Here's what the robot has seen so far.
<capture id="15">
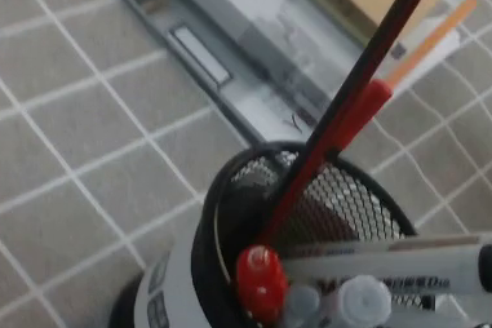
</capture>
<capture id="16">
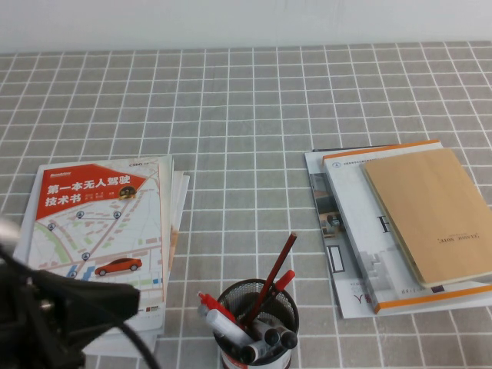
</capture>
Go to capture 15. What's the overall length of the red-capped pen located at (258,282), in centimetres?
2.4
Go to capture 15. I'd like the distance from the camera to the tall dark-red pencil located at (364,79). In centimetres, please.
24.3
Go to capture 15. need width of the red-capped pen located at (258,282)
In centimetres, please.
1.5
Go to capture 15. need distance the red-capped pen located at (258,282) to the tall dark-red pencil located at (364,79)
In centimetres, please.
7.2
